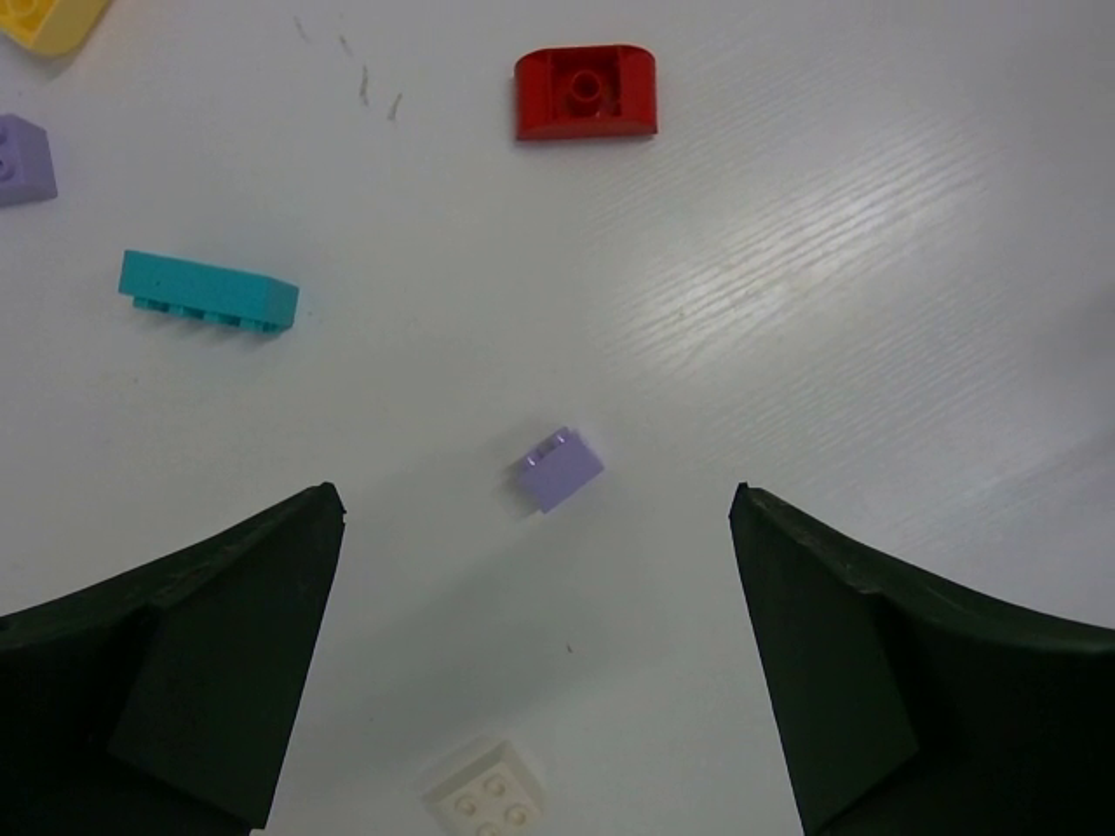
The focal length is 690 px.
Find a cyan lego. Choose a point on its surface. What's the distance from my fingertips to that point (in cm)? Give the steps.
Where the fingertips would meet: at (533, 503), depth ≈ 14.9 cm
Cyan lego: at (168, 286), depth ≈ 28.7 cm
Ahead = object depth - fingertip depth = 28.7 - 14.9 = 13.8 cm
Right of the fingertips ≈ -16.1 cm
Down from the fingertips ≈ -7.5 cm
Total distance = sqrt(ahead^2 + right^2 + down^2) = sqrt(13.8^2 + (-16.1)^2 + (-7.5)^2) = 22.5 cm
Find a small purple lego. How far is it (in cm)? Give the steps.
Position in the image: (560, 465)
Edge pixels: (527, 492), (585, 446)
Size in pixels = sqrt((585 - 527)^2 + (492 - 446)^2) = 74 px
True size ≈ 3.1 cm
Distance from the camera = focal length * true size / size in pixels = 690 * 3.1 / 74 = 28.9 cm
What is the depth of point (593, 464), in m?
0.282
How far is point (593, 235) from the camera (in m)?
0.309
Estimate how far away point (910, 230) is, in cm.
30.3
